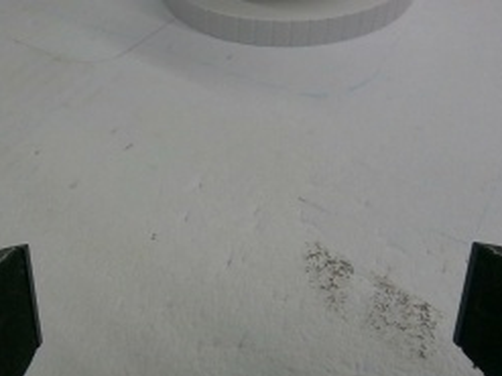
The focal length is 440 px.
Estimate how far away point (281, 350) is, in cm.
14.5
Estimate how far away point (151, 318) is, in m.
0.15
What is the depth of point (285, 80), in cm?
23.2
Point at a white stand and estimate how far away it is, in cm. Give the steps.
Position in the image: (263, 23)
Opposite edges: (187, 23), (389, 23)
Apparent size = 389 - 187 = 202 px
Actual size: about 11.8 cm
Depth = focal length * actual size / apparent size = 440 * 11.8 / 202 = 25.7 cm
